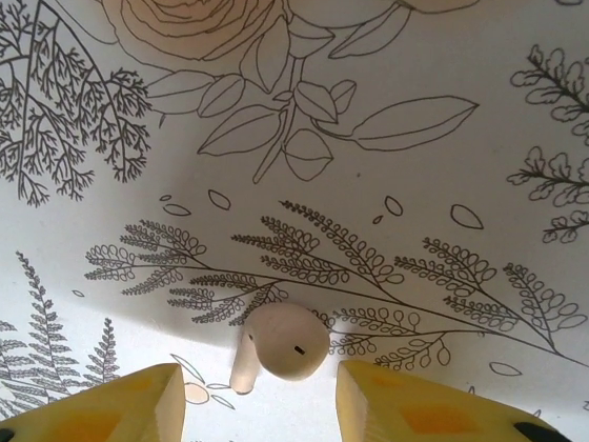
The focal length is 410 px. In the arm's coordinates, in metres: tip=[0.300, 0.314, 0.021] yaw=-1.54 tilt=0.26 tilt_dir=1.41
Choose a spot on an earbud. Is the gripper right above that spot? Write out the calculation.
Earbud: pixel (284, 340)
Spot straight below the gripper: (267, 361)
Gap right in the image ≈ 0.005 m
Gap up in the image ≈ 0.011 m
Image right, in the arm's axes = (cos(yaw), sin(yaw)) = (cos(-1.54), sin(-1.54)) = (0.031, -1.000)
Image up, in the arm's axes = (-sin(yaw), cos(yaw)) = (1.000, 0.031)
Move = gap right × image right + gap up × image up = 0.005 × (0.031, -1.000) + 0.011 × (1.000, 0.031) = (0.011, -0.005) m
Target = tip + move = (0.300, 0.314) + (0.011, -0.005) = (0.311, 0.309) m
Length of the move = √(0.011² + (-0.005)²) = 0.012 m
Lined up (within 0.02 m)? 0.012 < 0.02, so yes
